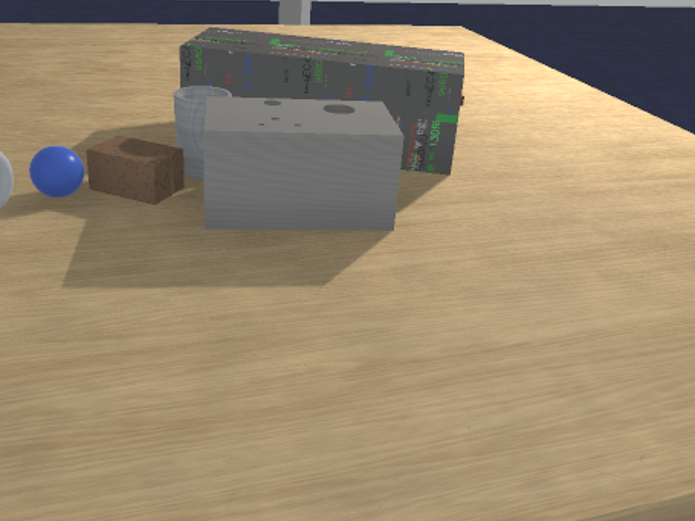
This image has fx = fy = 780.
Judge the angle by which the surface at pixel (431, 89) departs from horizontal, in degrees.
90 deg.

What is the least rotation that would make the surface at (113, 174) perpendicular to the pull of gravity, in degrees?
90 deg.

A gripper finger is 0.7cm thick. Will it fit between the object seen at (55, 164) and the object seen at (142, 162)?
No.

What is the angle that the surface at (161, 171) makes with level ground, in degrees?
90 deg.

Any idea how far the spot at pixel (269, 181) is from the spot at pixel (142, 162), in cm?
10.5cm.

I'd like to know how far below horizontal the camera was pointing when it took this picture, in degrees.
27 deg.

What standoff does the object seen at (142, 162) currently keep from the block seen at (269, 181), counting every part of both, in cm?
1.8cm.

